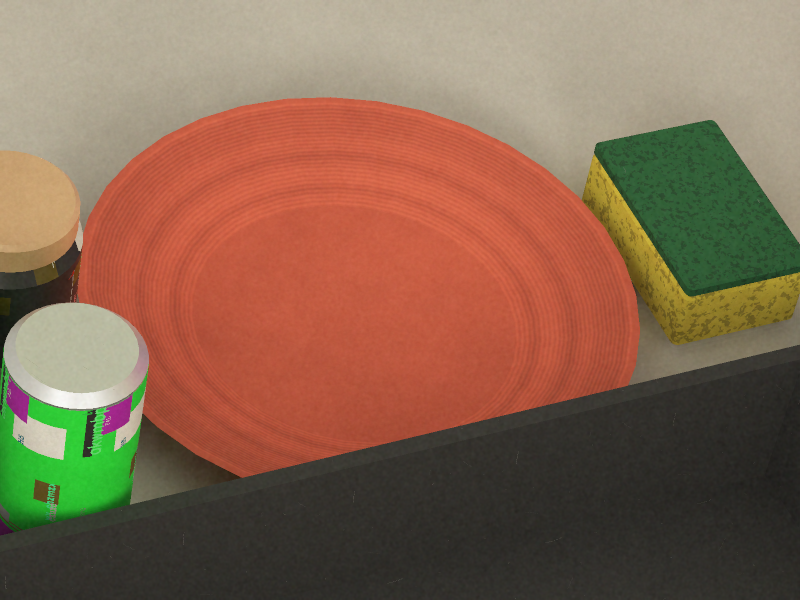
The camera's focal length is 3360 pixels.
<question>the camera and the can at (69, 414) less than 0.8 m apart? True or false?</question>
<answer>False</answer>
<question>Work out how far the plate at (351, 281) is from the camera's viewpoint.</question>
<answer>Approximately 1.45 m</answer>
<question>Does pixel (550, 118) lie farther from the camera than pixel (291, 564)? True or false?</question>
<answer>True</answer>
<question>What distance separates the plate at (351, 281) from the sponge at (694, 231)?</question>
<answer>Approximately 0.15 m</answer>
<question>How far is pixel (201, 299) located from the can at (69, 414)?</question>
<answer>Approximately 0.23 m</answer>
<question>Tell me the distance between pixel (550, 118) and pixel (321, 112).</question>
<answer>Approximately 0.12 m</answer>
<question>What is the depth value of the sponge at (694, 231)?</question>
<answer>Approximately 1.45 m</answer>
